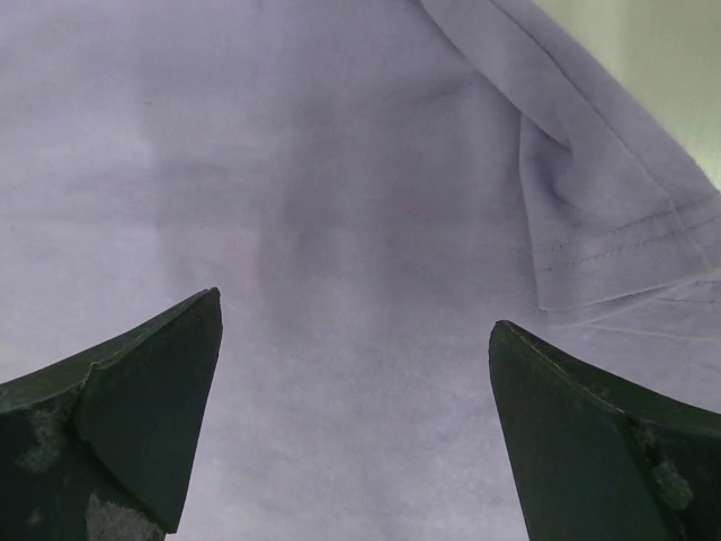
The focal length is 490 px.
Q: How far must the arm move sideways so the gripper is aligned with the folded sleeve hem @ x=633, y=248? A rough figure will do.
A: right: 10 centimetres
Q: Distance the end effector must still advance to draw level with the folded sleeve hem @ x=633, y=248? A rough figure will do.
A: 3 centimetres
